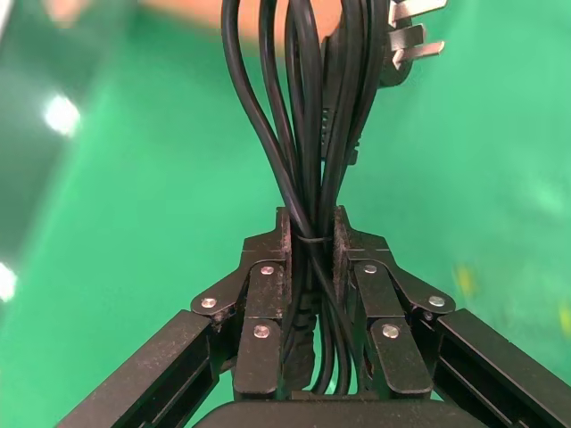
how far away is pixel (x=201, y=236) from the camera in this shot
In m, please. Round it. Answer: 0.37 meters
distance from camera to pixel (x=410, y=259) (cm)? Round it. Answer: 38 centimeters
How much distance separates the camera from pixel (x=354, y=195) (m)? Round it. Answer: 0.38 meters
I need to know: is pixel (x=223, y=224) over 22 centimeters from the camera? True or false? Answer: True
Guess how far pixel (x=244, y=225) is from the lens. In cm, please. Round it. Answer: 36 centimeters
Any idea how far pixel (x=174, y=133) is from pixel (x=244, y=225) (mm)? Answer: 116 millimeters
